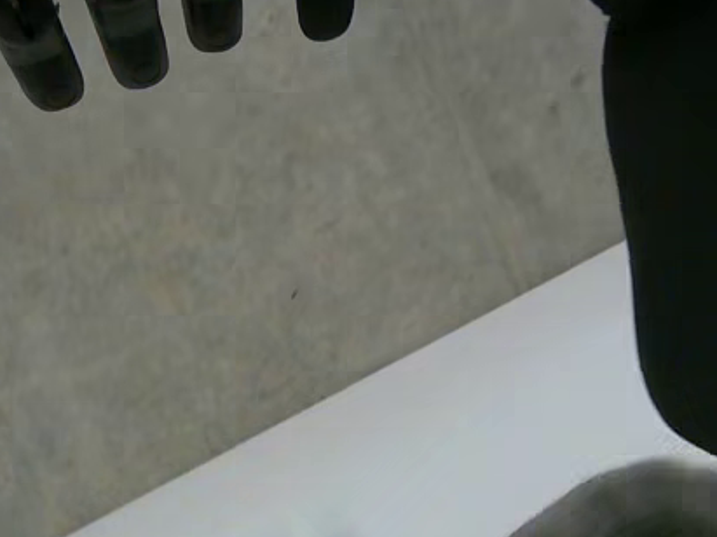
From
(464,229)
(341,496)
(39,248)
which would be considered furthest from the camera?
(464,229)

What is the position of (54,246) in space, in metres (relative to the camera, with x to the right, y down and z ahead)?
(-0.253, -0.018, 0.565)

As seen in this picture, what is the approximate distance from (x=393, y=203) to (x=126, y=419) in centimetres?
30.6

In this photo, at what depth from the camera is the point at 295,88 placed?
610 millimetres

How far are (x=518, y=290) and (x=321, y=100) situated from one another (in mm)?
262

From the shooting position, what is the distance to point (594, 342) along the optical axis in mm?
494

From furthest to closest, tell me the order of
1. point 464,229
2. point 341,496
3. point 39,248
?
point 464,229
point 39,248
point 341,496

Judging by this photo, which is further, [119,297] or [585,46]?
[585,46]

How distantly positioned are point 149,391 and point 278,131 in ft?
0.83

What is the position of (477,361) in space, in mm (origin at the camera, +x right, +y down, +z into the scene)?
(96, 76, 557)

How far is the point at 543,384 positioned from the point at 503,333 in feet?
0.43

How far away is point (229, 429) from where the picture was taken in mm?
606

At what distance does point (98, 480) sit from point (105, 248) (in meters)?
0.20

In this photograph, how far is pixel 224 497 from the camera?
0.51 meters

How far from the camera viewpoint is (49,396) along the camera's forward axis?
0.57 m

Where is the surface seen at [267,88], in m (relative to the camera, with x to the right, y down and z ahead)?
(-0.080, -0.157, 0.604)

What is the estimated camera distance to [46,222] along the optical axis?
0.56 metres

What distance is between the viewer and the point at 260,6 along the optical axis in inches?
23.59

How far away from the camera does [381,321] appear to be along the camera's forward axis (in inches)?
25.12

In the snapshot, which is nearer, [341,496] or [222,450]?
[341,496]

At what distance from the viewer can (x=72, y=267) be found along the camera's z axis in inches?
22.41

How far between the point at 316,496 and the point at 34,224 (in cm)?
32.6
